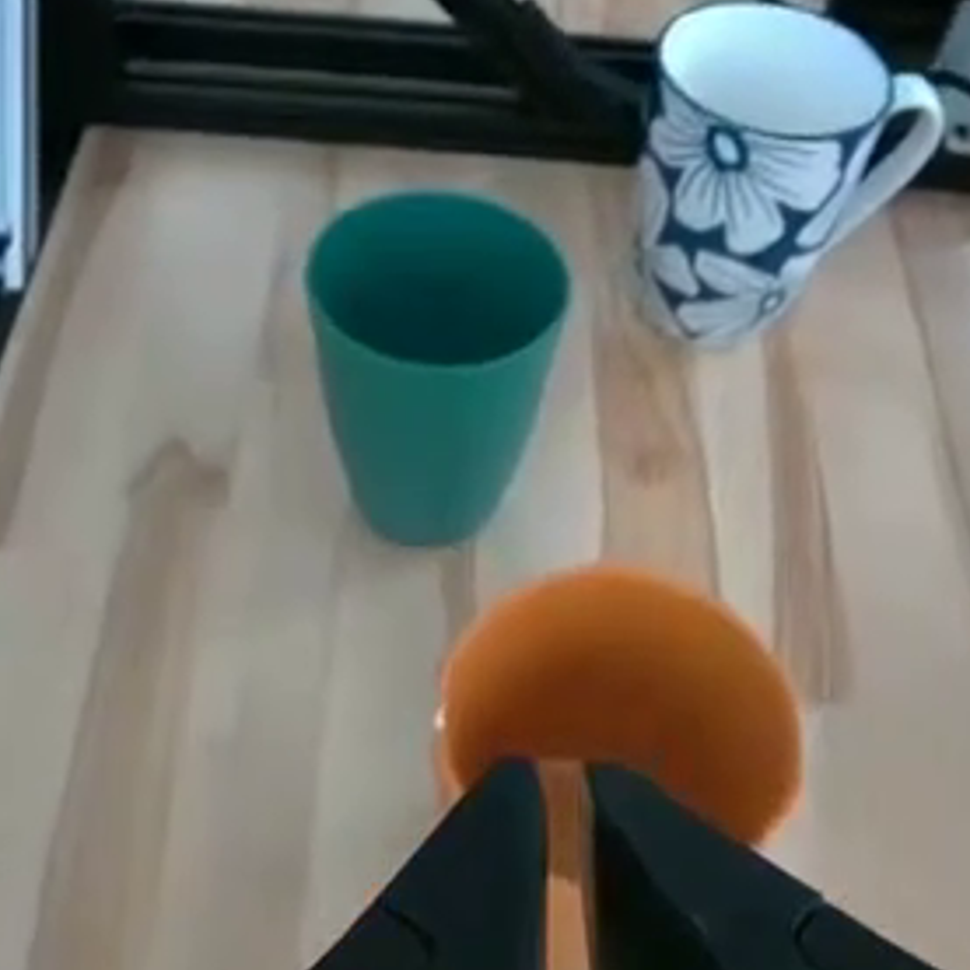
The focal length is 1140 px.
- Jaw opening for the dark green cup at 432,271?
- I'd estimate 6.7 cm.
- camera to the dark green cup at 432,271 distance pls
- I'd estimate 36.7 cm.
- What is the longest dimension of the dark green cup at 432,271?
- I'd put the dark green cup at 432,271 at 11.4 cm.
